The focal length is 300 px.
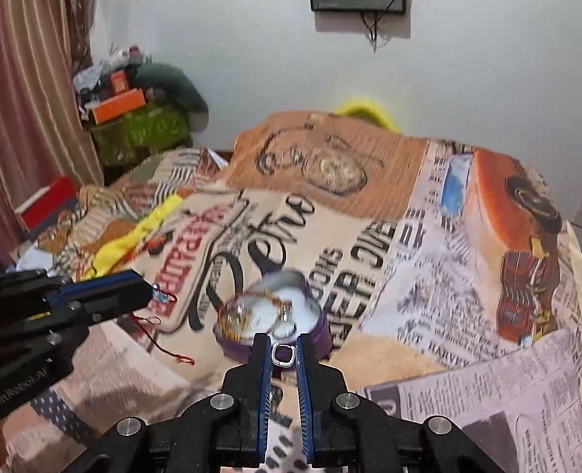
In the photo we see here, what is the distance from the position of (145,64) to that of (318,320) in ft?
5.566

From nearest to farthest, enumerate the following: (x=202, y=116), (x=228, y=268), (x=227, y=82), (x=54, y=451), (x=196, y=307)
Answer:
1. (x=54, y=451)
2. (x=196, y=307)
3. (x=228, y=268)
4. (x=227, y=82)
5. (x=202, y=116)

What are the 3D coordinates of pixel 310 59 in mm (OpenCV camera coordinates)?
(99, -832, 1221)

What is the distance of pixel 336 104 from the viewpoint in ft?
4.320

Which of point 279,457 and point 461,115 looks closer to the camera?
point 279,457

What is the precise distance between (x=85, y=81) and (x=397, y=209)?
1.886m

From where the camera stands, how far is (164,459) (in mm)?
56

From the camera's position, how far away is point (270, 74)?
4.404 ft

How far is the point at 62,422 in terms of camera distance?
0.590 feet

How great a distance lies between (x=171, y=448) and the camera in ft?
0.182

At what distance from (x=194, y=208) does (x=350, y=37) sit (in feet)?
3.645

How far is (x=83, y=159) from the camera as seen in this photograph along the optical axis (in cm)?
145.5

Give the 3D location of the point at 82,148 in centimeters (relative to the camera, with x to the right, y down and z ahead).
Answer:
(-123.6, -57.3, 143.0)

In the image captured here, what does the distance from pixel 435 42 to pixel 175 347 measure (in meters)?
1.352

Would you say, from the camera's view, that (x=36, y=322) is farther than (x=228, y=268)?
No

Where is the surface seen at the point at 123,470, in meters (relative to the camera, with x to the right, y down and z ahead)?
(-0.037, 0.051, 0.043)

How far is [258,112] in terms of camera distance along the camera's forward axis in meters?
1.503

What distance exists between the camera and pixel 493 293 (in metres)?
0.307

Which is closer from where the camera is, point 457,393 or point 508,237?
point 457,393

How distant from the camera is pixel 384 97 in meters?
1.203

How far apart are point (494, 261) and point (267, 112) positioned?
136.8cm

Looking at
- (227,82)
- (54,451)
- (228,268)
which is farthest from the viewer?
(227,82)

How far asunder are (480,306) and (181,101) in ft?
5.515
